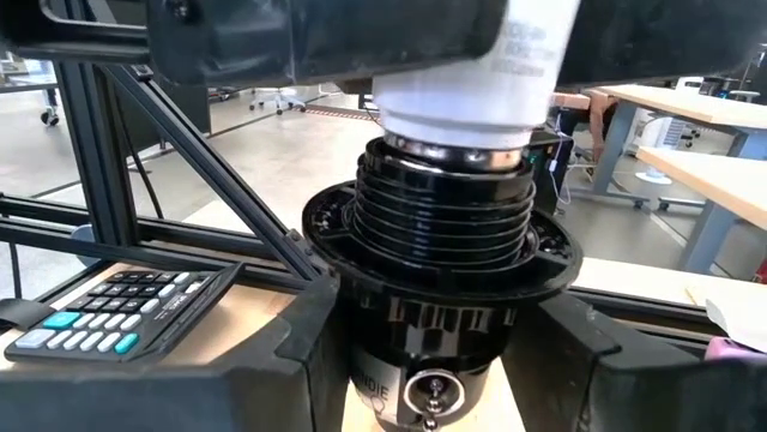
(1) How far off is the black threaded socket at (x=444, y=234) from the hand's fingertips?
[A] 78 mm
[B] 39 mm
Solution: B
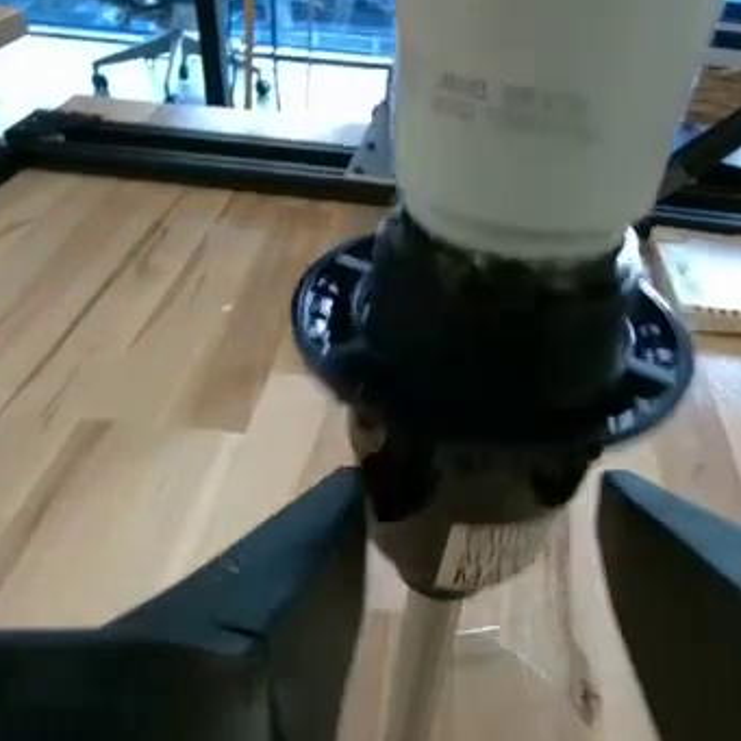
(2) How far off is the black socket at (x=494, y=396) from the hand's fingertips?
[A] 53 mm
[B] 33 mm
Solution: B
